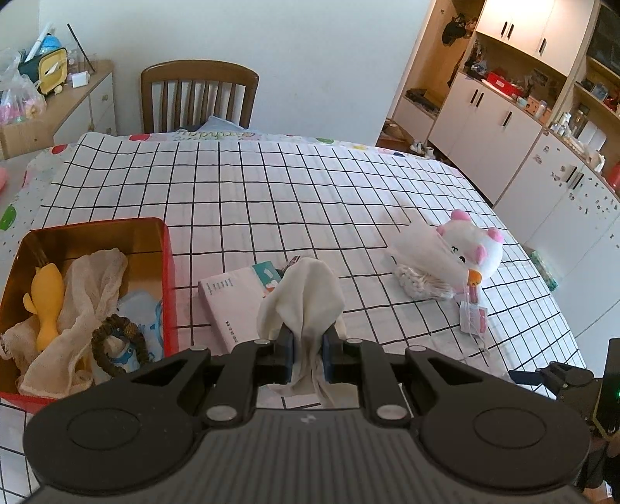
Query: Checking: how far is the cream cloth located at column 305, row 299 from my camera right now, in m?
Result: Roughly 0.146 m.
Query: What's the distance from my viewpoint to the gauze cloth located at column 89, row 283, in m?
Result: Roughly 0.228 m.
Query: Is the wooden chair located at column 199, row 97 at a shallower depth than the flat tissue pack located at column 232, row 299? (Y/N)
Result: N.
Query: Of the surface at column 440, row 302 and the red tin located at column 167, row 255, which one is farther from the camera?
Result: The surface at column 440, row 302.
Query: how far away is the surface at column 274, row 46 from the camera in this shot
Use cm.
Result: Roughly 91.8 cm.
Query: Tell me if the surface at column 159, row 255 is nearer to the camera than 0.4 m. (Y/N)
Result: Y.
